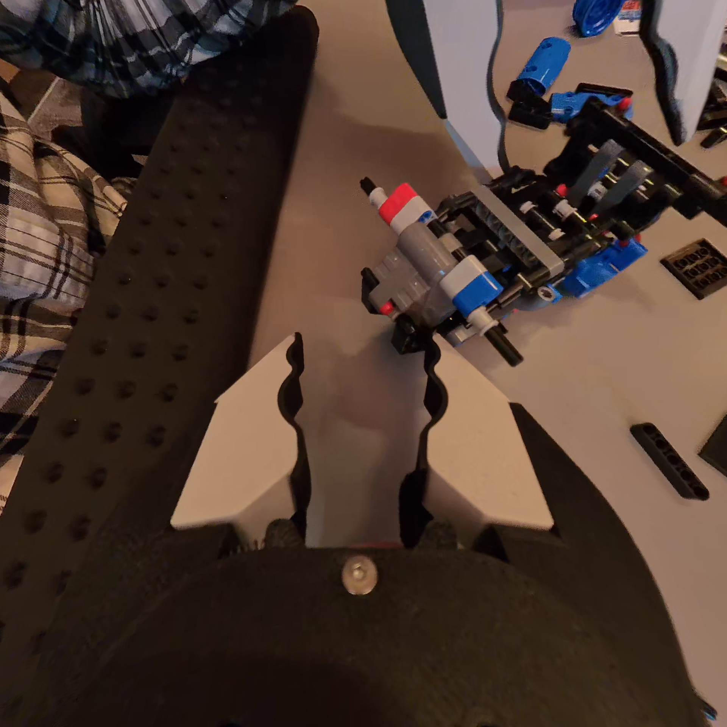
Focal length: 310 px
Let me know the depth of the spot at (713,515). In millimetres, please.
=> 140 millimetres
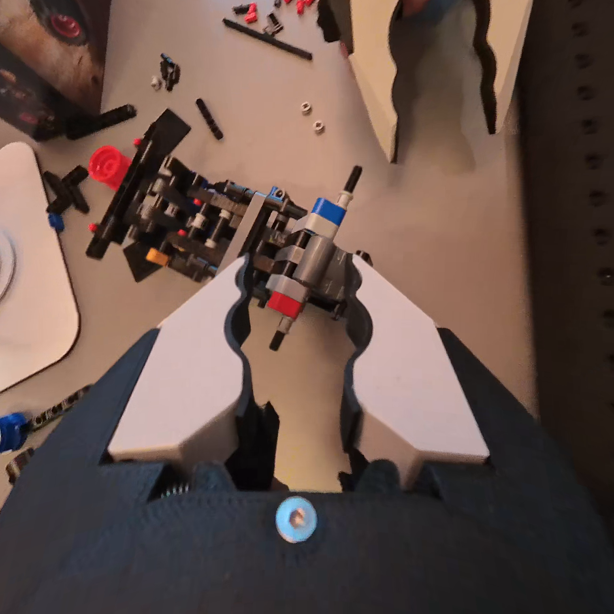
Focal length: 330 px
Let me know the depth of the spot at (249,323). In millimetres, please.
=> 111 millimetres
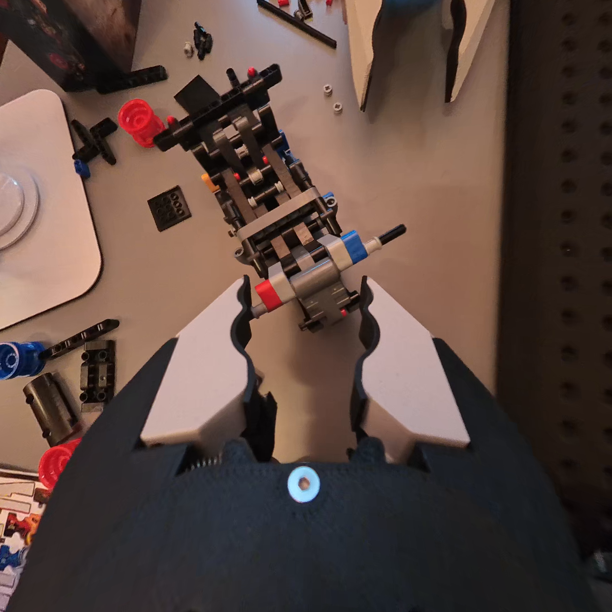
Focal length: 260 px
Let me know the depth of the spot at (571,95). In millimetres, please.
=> 178 millimetres
